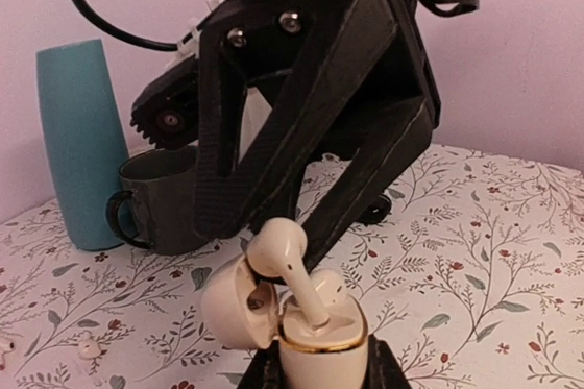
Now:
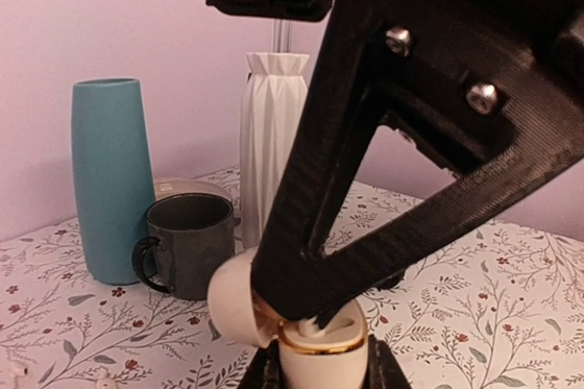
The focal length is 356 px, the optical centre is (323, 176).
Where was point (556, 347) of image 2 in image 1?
[558, 270]
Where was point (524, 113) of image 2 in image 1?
moved
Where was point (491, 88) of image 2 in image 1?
moved
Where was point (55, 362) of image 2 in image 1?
[40, 333]
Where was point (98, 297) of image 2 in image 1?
[81, 265]
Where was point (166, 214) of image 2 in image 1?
[138, 167]
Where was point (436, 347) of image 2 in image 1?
[430, 277]
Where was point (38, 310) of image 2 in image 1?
[23, 286]
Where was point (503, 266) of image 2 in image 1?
[494, 195]
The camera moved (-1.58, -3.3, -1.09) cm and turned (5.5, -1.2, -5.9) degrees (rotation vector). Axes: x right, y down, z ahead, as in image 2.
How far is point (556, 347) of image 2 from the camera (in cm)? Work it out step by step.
Same point in image 1: (558, 270)
Lens distortion: too large to triangulate
Depth ≈ 27.3 cm
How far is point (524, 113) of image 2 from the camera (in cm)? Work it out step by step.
Same point in image 1: it moved, so can't triangulate
Depth ≈ 5.8 cm
